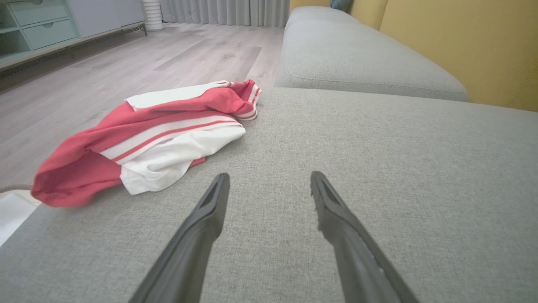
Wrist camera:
Question: Please tell me how long the garment is. (Unit: inches) Digits only.
Answer: 9.7

Question: Range to the garment in inches? Digits only.
Answer: 8.0

